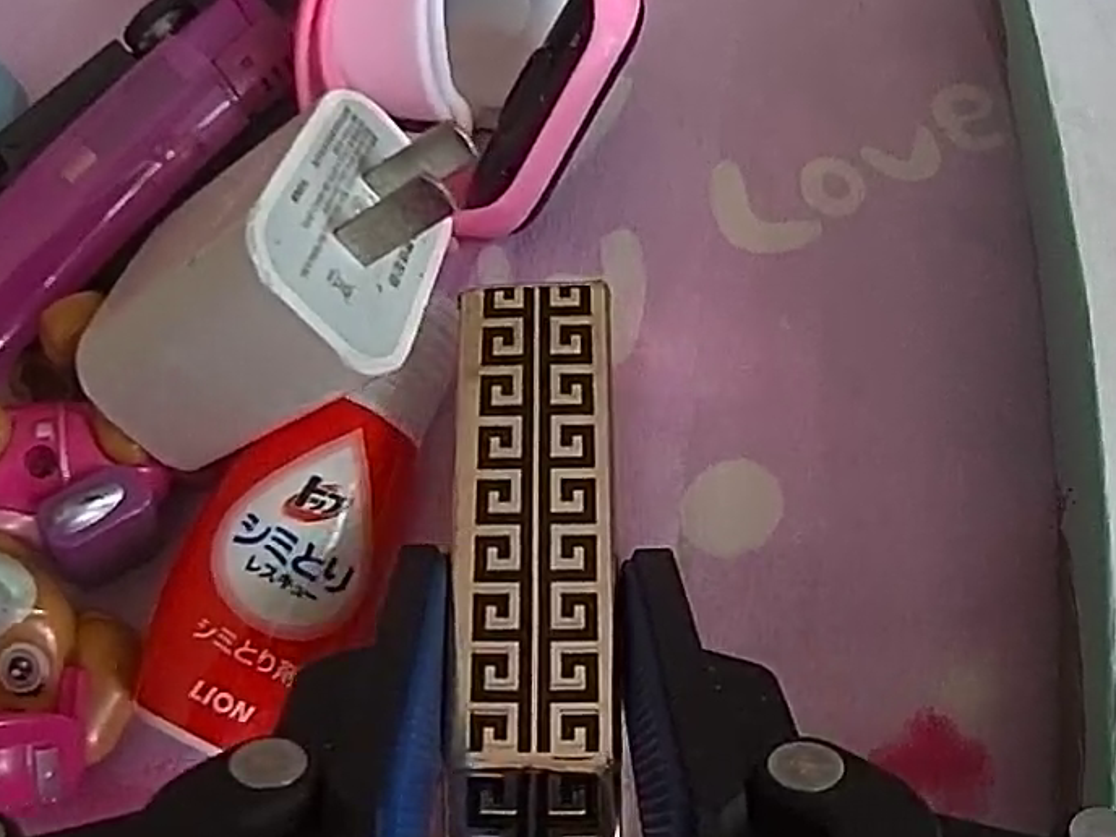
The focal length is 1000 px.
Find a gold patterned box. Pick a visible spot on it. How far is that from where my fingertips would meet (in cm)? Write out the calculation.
Where the fingertips would meet: pixel (531, 590), depth ≈ 12.9 cm
Gold patterned box: pixel (536, 732), depth ≈ 10.3 cm
Ahead = object depth - fingertip depth = 10.3 - 12.9 = -2.6 cm
Right of the fingertips ≈ 0.0 cm
Down from the fingertips ≈ 0.9 cm
Distance = √(ahead² + right² + down²) = √((-2.6)² + 0.0² + 0.9²) = 2.8 cm
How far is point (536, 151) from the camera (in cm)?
15.1
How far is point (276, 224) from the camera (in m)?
0.113
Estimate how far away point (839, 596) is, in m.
0.127
